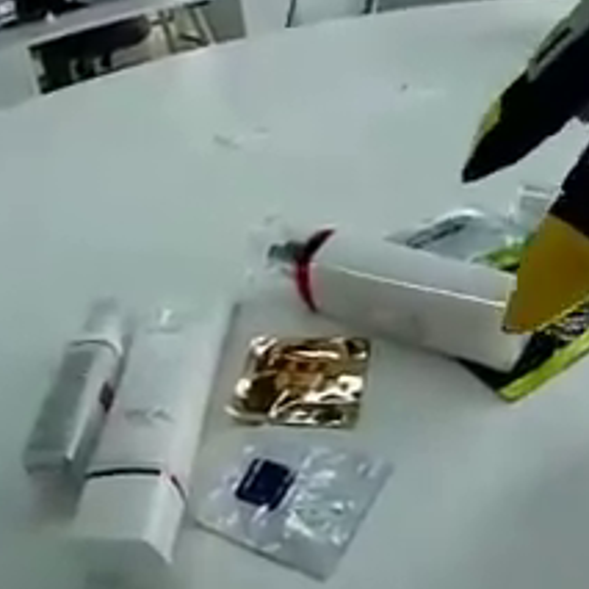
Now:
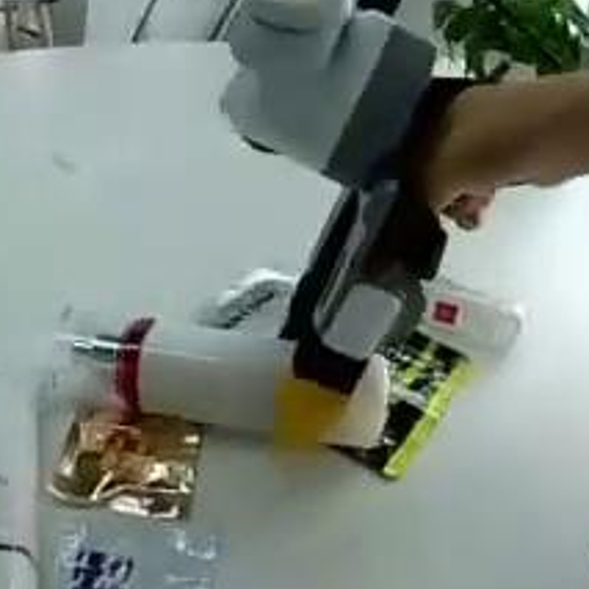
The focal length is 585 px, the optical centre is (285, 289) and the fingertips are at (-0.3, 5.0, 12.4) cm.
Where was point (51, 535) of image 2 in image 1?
[219, 451]
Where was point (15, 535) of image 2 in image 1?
[169, 460]
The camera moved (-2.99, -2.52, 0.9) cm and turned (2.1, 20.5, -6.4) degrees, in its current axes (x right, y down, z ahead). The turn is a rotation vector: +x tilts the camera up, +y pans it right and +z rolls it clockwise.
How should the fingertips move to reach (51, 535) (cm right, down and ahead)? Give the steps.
Match in image 1: (219, 451)
Lens distortion: too large to triangulate
Estimated depth ≈ 21.4 cm
Right of the camera ≈ -9.7 cm
Down from the camera ≈ 10.2 cm
Offset = (right, down, depth) − fingertips = (-9.7, 10.2, 21.4) − (-0.3, 5.0, 12.4) = (-9.4, 5.2, 9.0) cm
Would the fingertips close on that exact spot? no
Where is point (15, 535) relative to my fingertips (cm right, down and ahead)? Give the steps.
Match in image 1: (169, 460)
Lens distortion: too large to triangulate
Estimated depth ≈ 18.5 cm
Right of the camera ≈ -9.9 cm
Down from the camera ≈ 9.0 cm
Offset = (right, down, depth) − fingertips = (-9.9, 9.0, 18.5) − (-0.3, 5.0, 12.4) = (-9.6, 4.0, 6.1) cm
Would the fingertips close on that exact spot? no
